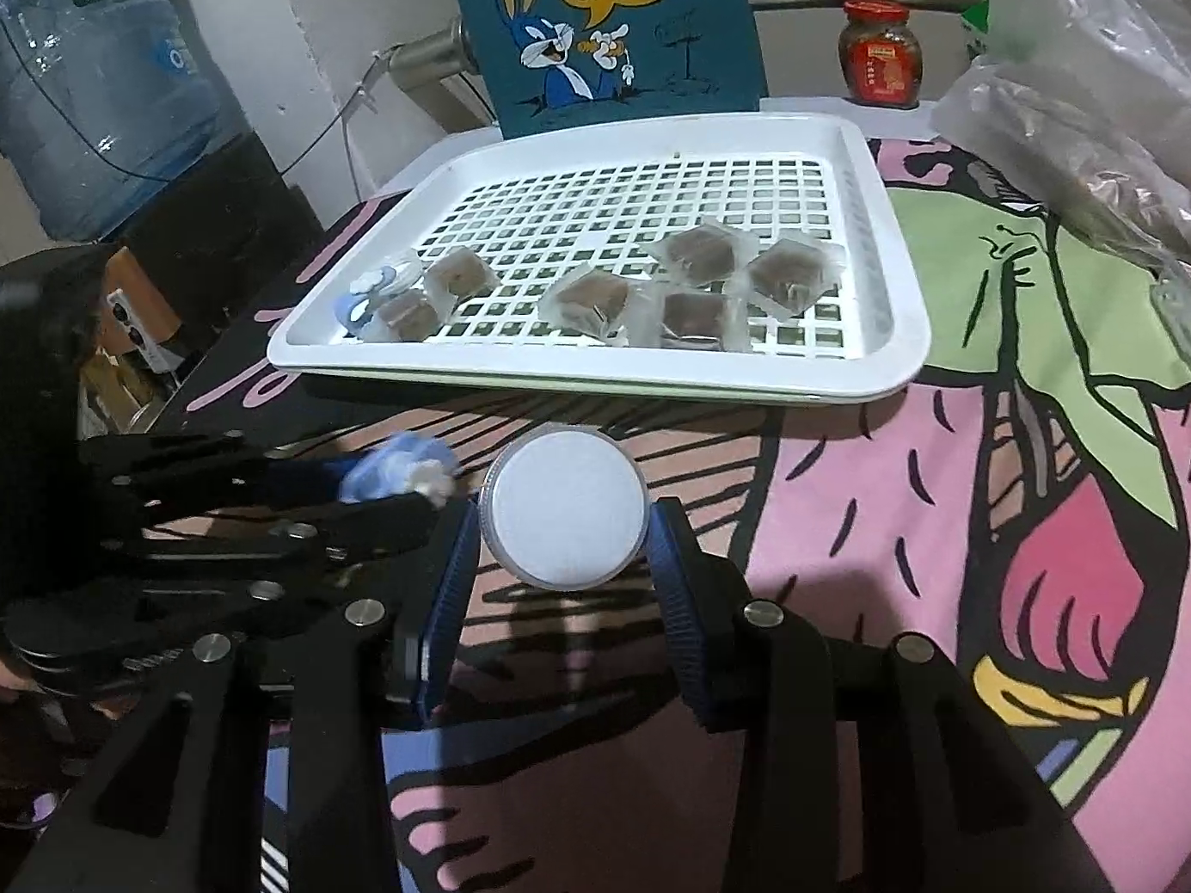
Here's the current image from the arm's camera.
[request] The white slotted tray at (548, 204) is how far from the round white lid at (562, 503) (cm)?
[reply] 26.5
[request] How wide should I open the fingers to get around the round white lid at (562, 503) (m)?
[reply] 0.040
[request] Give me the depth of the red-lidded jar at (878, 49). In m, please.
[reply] 0.337
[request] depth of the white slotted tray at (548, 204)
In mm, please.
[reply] 343
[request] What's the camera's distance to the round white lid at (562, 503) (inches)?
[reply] 4.8
